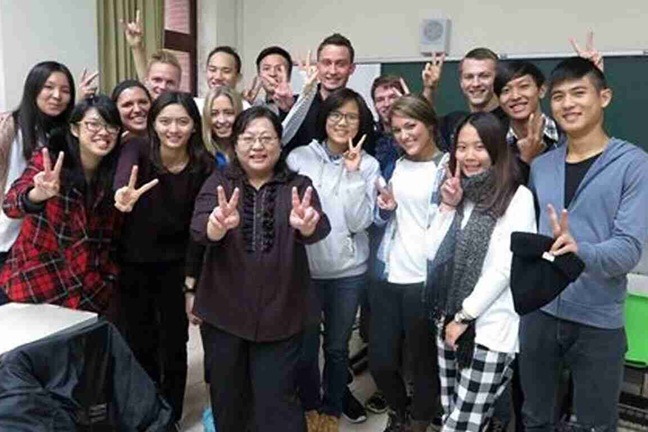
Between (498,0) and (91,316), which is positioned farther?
(498,0)

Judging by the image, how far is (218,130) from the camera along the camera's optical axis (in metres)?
2.41

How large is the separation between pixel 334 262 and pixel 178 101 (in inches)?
34.6

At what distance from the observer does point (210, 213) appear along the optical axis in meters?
1.98

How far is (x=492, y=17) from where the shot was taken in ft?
15.3

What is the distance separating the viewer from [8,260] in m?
2.16

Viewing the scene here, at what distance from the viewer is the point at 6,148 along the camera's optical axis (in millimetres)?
2304

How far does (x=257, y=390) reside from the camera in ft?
6.75

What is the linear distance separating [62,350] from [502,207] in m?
1.35

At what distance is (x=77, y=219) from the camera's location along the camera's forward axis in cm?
210

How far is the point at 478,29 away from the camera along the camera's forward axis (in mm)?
4715

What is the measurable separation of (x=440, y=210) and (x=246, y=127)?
754mm

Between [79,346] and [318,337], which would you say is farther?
[318,337]

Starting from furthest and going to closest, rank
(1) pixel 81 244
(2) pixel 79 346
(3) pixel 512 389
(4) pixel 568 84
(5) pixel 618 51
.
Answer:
(5) pixel 618 51 > (3) pixel 512 389 > (1) pixel 81 244 > (4) pixel 568 84 > (2) pixel 79 346

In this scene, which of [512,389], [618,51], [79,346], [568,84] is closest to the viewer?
[79,346]

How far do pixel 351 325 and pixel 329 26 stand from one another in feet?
12.3

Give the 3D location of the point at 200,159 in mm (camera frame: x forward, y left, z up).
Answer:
(2324, 503, 230)

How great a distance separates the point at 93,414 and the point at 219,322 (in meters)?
0.67

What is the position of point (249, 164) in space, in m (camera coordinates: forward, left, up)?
(2.02, 0.26, 0.18)

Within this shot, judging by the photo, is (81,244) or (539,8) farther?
(539,8)

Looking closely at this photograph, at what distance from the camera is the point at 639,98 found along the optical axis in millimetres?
4008

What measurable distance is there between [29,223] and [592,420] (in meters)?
2.00

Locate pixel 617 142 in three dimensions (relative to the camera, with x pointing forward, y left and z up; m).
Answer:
(1.71, -0.88, 0.22)
